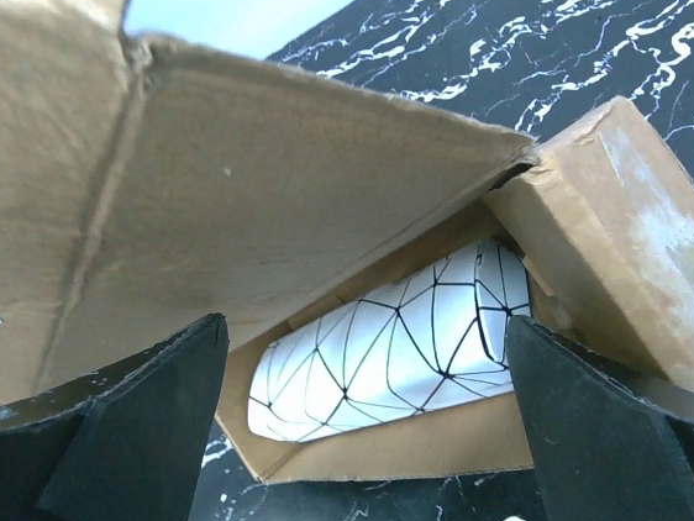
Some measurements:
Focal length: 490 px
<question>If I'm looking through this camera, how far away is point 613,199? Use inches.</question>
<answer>Looks like 4.7 inches.</answer>
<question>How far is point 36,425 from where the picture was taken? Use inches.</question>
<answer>2.7 inches, roughly.</answer>
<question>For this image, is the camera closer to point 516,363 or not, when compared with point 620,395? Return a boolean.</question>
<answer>false</answer>
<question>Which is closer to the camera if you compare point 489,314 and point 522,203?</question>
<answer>The nearer one is point 522,203.</answer>
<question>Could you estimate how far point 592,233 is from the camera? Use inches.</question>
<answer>Around 4.5 inches.</answer>
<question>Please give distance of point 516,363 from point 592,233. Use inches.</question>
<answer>My estimate is 1.7 inches.</answer>
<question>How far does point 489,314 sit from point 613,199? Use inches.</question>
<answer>About 2.3 inches.</answer>
